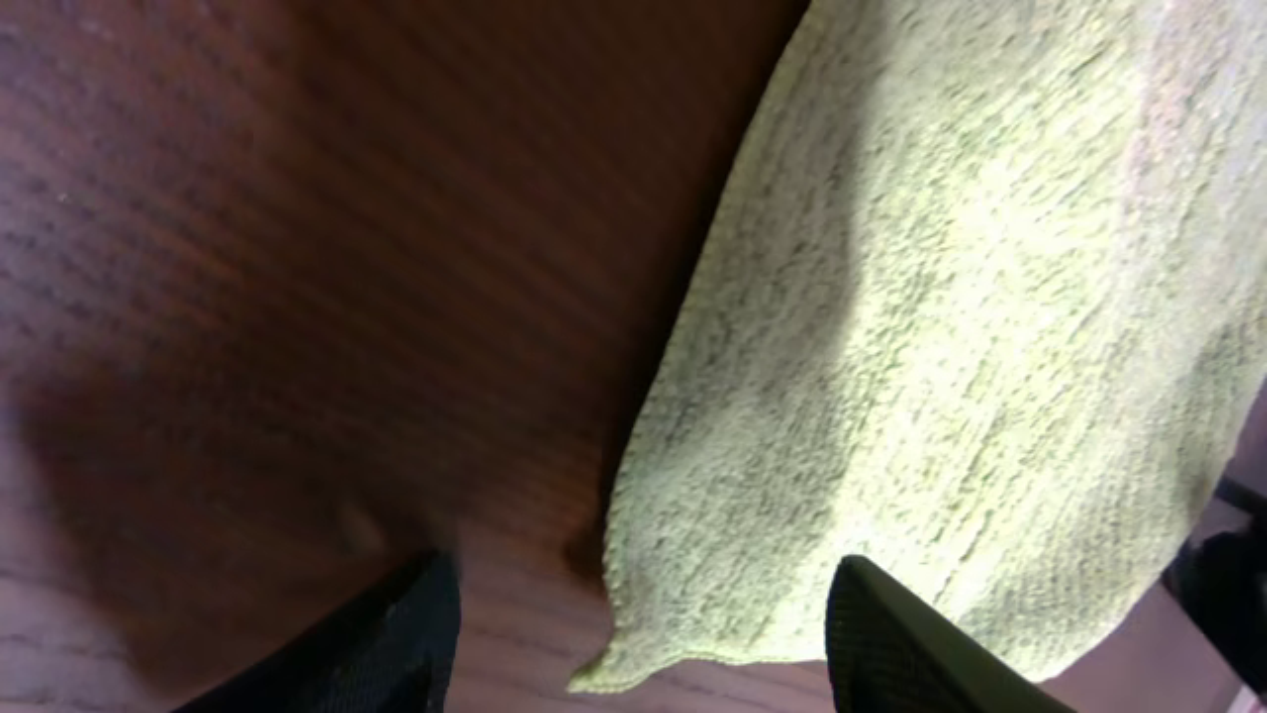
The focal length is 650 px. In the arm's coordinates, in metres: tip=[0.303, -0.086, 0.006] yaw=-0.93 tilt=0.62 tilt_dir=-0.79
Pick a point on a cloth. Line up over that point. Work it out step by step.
Cloth: at (965, 365)
Where the gripper would land: (569, 522)
Error right in the picture ≈ 0.107 m
Error up in the picture ≈ 0.008 m
Picture right, in the arm's axes = (cos(yaw), sin(yaw)) = (cos(-0.93), sin(-0.93)) = (0.598, -0.802)
Picture up, in the arm's axes = (-sin(yaw), cos(yaw)) = (0.802, 0.598)
Move = error right · picture right + error up · picture up = 0.107 · (0.598, -0.802) + 0.008 · (0.802, 0.598) = (0.070, -0.081) m
New position = tip + move = (0.303, -0.086) + (0.070, -0.081) = (0.373, -0.167) m
Length of the move = √(0.070² + (-0.081)²) = 0.107 m
Already lined up (within 0.02 m)? 0.107 ≥ 0.02, so no
